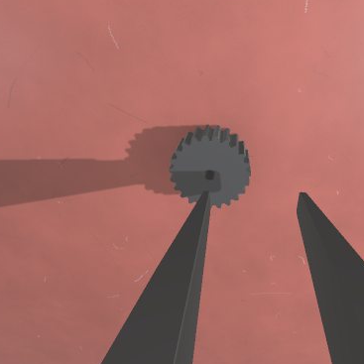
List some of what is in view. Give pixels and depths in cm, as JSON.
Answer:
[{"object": "gear", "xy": [214, 158], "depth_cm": 17.1}]

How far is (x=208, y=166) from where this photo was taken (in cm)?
17.4

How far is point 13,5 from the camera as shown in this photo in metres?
0.173

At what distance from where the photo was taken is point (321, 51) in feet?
0.487

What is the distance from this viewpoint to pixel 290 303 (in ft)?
0.852

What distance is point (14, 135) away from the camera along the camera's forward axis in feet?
0.715

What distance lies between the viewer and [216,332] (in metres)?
0.301

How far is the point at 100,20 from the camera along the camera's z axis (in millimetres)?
167

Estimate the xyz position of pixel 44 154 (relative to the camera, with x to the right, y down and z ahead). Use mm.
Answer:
(-100, -21, 222)

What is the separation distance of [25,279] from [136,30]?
10.48 inches

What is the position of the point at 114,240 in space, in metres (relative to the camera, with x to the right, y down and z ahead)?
(-0.057, 0.053, 0.255)

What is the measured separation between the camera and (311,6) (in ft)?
0.457
